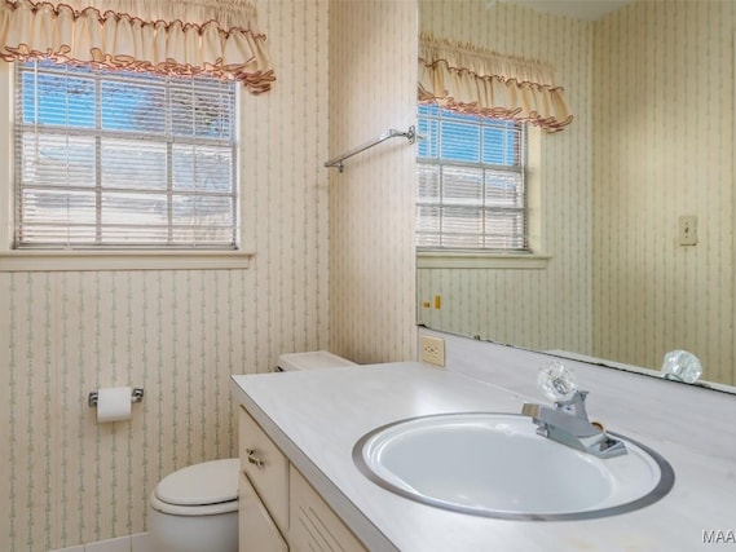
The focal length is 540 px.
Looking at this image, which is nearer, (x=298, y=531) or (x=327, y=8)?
(x=298, y=531)

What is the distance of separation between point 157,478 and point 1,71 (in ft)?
5.37

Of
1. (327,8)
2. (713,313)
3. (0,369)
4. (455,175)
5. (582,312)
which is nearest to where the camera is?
(713,313)

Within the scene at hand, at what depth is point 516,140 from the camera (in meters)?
1.31

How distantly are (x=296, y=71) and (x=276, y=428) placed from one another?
5.92 ft

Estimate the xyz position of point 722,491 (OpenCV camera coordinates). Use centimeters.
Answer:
(47, 29, 72)

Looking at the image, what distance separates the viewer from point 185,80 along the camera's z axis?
7.41 ft

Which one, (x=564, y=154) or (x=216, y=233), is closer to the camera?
(x=564, y=154)

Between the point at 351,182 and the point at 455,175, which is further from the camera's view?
the point at 351,182

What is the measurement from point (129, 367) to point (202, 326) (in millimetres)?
315

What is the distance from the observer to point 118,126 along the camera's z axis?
2.15 m

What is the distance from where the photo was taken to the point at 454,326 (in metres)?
1.55

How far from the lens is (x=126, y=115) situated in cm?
217

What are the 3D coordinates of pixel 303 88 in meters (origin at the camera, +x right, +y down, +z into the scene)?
(-0.29, -0.83, 2.41)

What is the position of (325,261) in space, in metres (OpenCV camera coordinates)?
(-0.19, -0.07, 2.47)

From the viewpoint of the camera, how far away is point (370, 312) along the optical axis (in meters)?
2.07

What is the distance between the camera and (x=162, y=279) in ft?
7.17

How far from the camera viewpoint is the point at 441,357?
159 centimetres

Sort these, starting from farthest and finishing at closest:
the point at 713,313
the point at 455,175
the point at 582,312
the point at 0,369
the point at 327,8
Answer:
the point at 327,8 → the point at 0,369 → the point at 455,175 → the point at 582,312 → the point at 713,313

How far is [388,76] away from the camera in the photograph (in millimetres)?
1880

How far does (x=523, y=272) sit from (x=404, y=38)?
3.06ft

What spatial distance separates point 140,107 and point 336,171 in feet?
2.75

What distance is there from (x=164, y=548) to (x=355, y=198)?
1391 millimetres
